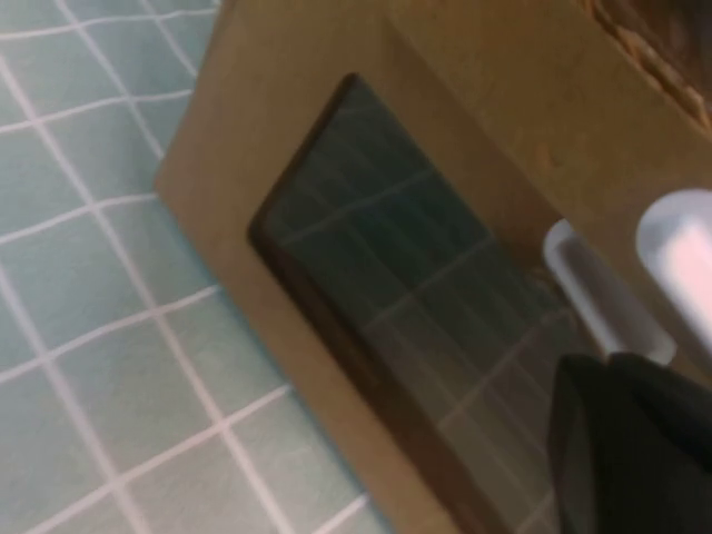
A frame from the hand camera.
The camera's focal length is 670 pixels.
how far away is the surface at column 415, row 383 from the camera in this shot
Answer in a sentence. The camera is 221 mm from the surface at column 415, row 383.
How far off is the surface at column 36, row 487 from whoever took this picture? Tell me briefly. Around 198 mm.
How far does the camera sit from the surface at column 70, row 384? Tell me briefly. 218 mm from the camera.
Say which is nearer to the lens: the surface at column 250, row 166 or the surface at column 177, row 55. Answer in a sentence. The surface at column 250, row 166 sits closer.
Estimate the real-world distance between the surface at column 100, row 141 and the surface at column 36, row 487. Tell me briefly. Best guess: 140 mm.
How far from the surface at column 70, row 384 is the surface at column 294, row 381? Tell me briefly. Best guess: 74 mm.
